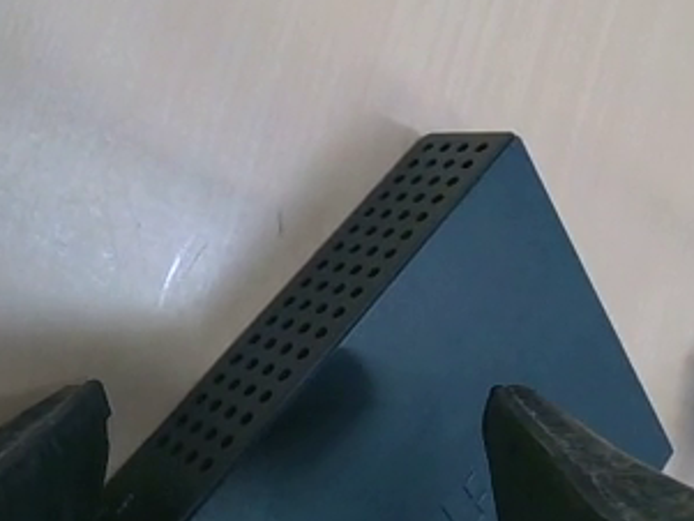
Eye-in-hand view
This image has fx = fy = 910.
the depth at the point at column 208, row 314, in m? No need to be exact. 0.16m
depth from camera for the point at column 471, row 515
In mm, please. 176mm
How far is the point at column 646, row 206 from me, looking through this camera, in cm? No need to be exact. 25cm
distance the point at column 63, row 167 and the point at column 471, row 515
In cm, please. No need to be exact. 10cm
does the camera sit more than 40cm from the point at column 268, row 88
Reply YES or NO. NO
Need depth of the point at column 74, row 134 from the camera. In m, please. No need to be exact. 0.14m
